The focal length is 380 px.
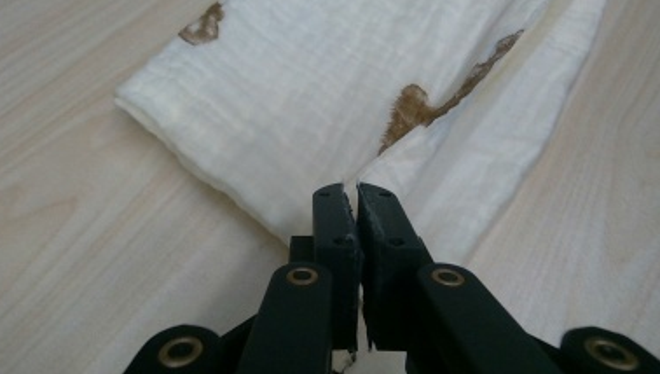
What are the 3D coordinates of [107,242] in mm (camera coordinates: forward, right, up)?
(127, -77, -19)

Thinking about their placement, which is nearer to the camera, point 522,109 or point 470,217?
point 470,217

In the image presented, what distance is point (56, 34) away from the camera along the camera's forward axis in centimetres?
16.7

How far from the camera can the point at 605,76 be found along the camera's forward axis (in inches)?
6.70

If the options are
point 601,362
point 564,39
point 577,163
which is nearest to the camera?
point 601,362

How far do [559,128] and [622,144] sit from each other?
2.5 centimetres

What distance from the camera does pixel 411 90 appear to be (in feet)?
0.513

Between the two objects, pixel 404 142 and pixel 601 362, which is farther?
pixel 404 142

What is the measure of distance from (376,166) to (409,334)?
58 mm

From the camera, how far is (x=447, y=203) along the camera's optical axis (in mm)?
120

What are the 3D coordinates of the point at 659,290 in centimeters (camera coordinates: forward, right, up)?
(13.0, 11.1, -3.5)

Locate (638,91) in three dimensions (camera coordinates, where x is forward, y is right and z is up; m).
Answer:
(0.167, 0.133, 0.041)

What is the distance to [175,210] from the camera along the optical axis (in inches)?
5.25

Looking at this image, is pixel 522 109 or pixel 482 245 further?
pixel 522 109

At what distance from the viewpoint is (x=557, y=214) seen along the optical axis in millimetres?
140

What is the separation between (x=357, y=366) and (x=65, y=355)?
3.51 inches

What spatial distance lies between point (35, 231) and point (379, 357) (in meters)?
0.123

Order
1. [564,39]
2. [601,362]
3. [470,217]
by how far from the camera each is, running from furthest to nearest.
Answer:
[564,39] → [470,217] → [601,362]

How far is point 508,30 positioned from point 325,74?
3.31 inches

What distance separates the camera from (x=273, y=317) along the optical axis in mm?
60

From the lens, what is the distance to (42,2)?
17.5cm

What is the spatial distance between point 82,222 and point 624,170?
0.203 metres

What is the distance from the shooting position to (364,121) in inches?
5.90
